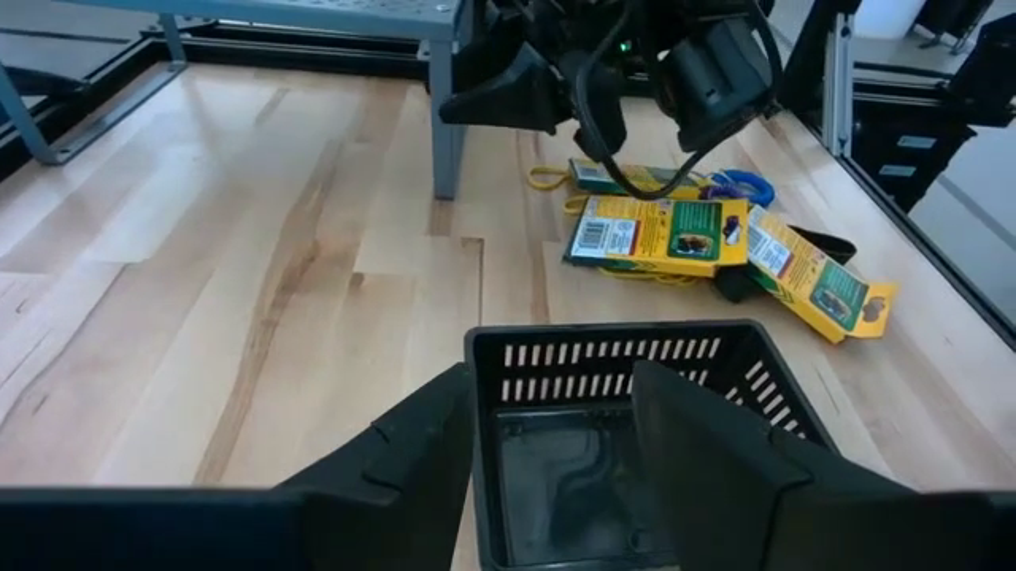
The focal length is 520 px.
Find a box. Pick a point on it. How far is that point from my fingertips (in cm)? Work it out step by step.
Where the fingertips would meet: at (560, 380), depth ≈ 11.0 cm
Box: at (845, 303), depth ≈ 34.2 cm
Forward = object depth - fingertip depth = 34.2 - 11.0 = 23.2 cm
Right of the fingertips ≈ 21.3 cm
Down from the fingertips ≈ -1.0 cm
Distance = √(forward² + right² + down²) = √(23.2² + 21.3² + (-1.0)²) = 31.5 cm
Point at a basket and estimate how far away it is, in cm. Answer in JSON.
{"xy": [562, 494], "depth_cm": 24.6}
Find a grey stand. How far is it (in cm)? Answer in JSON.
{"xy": [51, 156], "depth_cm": 39.3}
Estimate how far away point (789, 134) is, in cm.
56.0
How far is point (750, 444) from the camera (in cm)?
6.8
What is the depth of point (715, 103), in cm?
27.9
